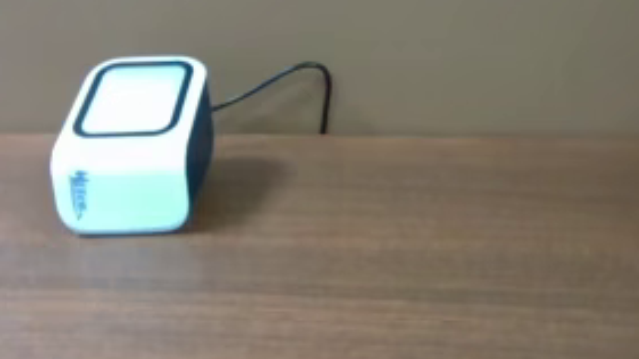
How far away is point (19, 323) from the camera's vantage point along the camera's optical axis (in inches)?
17.76

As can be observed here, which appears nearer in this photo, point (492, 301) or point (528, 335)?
point (528, 335)

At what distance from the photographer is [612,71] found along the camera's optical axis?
1.897 ft

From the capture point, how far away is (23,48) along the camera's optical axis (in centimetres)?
68.0

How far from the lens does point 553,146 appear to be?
58.8 centimetres

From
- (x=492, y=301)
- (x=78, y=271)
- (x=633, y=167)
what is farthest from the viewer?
(x=633, y=167)

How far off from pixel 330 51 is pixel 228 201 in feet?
0.517

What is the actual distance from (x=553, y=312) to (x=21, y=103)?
51.9 cm

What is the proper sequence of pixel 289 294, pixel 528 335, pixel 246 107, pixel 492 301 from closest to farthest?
pixel 528 335 < pixel 492 301 < pixel 289 294 < pixel 246 107

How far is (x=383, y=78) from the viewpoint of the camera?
62.4 centimetres

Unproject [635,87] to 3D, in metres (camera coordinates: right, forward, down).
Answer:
(0.264, 0.581, -0.076)

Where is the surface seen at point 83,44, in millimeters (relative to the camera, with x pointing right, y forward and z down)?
(-199, 667, -117)

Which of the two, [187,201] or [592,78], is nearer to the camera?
[187,201]

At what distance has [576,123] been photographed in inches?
23.89

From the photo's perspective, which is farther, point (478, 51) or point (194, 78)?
point (478, 51)

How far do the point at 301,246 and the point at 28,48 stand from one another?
13.44 inches

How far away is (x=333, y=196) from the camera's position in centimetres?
54.7

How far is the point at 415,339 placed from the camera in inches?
15.63

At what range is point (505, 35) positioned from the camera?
0.584m

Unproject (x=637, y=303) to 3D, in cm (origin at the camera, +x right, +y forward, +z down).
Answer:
(18.2, 40.1, 7.1)

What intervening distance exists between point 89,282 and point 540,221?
290 millimetres

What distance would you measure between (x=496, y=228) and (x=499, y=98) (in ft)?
0.540

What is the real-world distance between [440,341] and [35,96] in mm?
469
